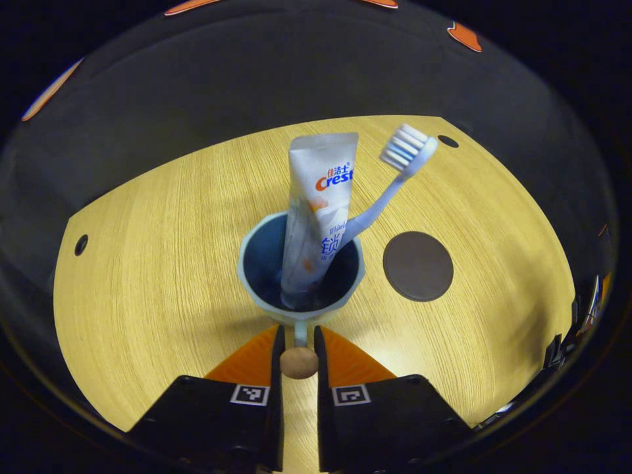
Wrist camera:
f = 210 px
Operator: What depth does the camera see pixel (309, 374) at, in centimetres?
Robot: 9.3 centimetres
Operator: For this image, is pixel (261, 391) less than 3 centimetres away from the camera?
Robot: no
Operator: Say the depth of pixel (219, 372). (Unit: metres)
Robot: 0.071 metres
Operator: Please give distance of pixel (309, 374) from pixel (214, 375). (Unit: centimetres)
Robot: 5.1 centimetres
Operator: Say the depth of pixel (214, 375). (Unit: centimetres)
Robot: 6.8 centimetres
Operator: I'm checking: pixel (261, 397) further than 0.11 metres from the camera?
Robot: no
